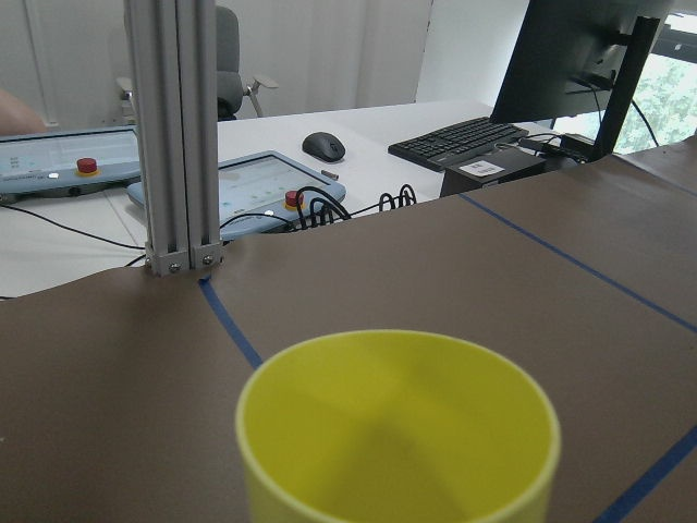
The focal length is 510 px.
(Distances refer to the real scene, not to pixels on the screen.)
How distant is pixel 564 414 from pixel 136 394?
321 mm

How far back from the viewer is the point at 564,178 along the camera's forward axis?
826 mm

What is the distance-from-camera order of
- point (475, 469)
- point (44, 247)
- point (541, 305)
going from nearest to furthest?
point (475, 469), point (541, 305), point (44, 247)

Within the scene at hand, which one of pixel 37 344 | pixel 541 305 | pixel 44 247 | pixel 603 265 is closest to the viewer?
pixel 37 344

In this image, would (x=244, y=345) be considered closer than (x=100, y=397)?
No

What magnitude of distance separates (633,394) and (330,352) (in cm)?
36.5

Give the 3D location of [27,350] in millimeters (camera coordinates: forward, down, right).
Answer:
(387, 67, -247)

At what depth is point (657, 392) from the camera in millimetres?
422

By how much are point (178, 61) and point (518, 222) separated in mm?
463

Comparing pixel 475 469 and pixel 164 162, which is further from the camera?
pixel 164 162

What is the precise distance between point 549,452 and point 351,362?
6.2cm

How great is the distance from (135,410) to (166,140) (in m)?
0.217

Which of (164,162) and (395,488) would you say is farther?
(164,162)

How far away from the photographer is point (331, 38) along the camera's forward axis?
2399 millimetres

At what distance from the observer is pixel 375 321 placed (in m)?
0.463

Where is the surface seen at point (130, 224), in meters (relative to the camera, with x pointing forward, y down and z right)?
(0.713, -0.055, -0.308)

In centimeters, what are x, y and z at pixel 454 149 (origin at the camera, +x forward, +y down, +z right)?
(112.6, -25.3, 23.6)

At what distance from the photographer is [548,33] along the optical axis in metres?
0.855

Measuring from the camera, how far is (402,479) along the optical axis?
0.517ft

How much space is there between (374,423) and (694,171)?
3.352 feet

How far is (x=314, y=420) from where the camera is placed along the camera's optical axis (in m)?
0.148

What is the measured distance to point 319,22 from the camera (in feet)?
7.901

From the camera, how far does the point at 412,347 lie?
0.160 metres
